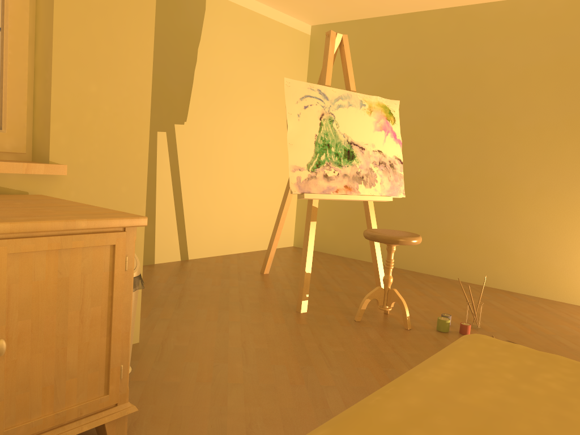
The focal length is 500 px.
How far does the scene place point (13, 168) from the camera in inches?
72.0

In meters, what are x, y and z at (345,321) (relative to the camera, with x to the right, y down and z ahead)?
(0.33, 0.63, 3.02)

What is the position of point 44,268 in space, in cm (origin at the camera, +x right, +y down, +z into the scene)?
(-64, 13, 132)

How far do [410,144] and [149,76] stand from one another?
302 centimetres

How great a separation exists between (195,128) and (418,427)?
3698 millimetres

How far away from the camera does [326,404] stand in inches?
76.8

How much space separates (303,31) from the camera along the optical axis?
5295mm

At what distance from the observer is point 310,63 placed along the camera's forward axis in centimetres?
540

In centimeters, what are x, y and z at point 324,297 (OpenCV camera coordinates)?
(25, 56, 353)

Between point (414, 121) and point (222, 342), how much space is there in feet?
10.0

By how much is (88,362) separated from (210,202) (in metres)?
3.17

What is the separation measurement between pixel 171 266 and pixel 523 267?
2.90 meters

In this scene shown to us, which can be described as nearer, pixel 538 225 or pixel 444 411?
pixel 444 411

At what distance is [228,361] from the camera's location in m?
2.28

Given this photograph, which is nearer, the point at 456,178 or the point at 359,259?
the point at 456,178

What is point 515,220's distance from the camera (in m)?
4.17

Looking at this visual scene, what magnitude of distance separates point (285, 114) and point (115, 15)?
3.20 meters

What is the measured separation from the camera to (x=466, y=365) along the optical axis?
1.33 metres

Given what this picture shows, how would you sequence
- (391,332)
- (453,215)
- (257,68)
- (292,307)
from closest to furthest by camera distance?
(391,332) → (292,307) → (453,215) → (257,68)

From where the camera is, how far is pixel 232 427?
1723mm

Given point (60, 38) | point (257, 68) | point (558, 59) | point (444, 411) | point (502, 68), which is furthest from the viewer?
point (257, 68)

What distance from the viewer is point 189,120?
426cm
